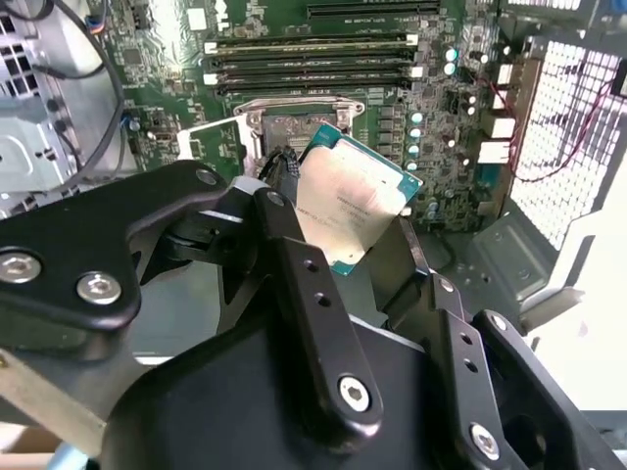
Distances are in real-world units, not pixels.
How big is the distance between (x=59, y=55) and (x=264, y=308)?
1.063 feet

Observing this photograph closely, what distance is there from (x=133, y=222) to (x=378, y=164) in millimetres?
93

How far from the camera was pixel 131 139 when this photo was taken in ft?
1.048

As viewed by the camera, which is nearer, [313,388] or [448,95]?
[313,388]

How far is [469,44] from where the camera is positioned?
278 mm

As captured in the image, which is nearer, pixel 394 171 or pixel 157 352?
pixel 394 171

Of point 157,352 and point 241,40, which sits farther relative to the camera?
point 241,40

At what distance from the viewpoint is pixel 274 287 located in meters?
0.088

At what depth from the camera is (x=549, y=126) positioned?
0.244m

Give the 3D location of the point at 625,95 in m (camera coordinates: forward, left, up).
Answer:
(0.165, -0.134, 0.059)

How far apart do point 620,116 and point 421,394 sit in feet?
0.551

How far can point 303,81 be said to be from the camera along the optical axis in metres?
0.292

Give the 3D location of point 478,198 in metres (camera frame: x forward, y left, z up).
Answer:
(0.328, -0.141, 0.028)

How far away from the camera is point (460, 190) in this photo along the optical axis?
13.44 inches

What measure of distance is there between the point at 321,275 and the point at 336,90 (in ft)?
0.785

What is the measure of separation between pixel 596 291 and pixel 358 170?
17.8 cm

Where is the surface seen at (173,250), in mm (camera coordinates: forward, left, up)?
(104, 37, -5)

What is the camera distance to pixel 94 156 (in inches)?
10.66

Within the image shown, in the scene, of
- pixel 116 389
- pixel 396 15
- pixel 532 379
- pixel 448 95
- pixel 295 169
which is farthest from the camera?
pixel 448 95

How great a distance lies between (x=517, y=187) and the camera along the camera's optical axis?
29.0cm

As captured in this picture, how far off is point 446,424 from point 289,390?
0.030 m

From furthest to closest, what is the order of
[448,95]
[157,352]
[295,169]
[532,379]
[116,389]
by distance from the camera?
1. [448,95]
2. [157,352]
3. [295,169]
4. [532,379]
5. [116,389]

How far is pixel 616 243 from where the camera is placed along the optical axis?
0.675 feet
